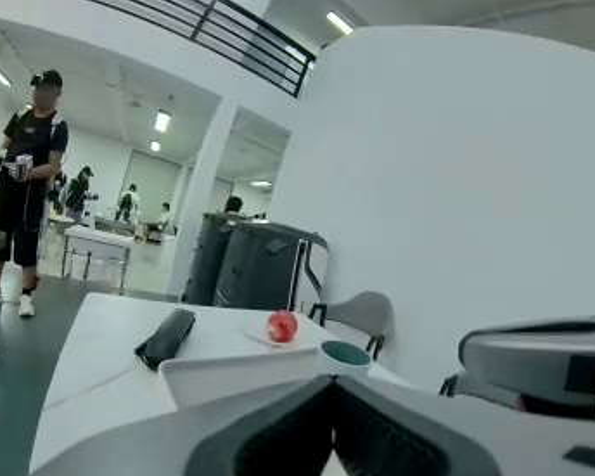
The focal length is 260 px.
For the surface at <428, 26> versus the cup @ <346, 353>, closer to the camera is the cup @ <346, 353>.
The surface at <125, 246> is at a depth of 255 cm.
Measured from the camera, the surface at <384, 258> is 172 cm away.
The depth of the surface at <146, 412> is 30 cm.
